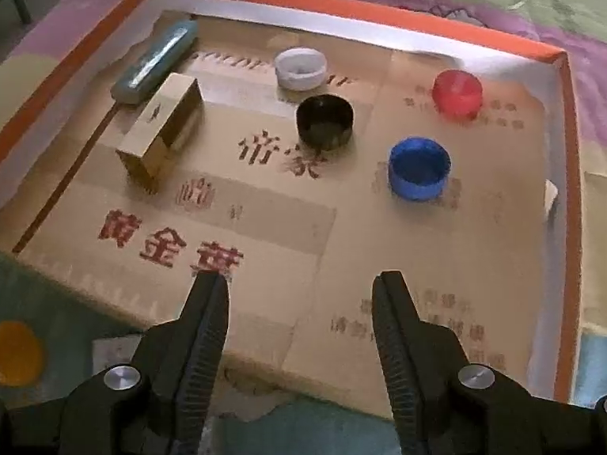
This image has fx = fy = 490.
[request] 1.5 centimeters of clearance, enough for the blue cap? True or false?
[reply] False.
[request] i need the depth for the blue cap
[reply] 23.8 centimeters.
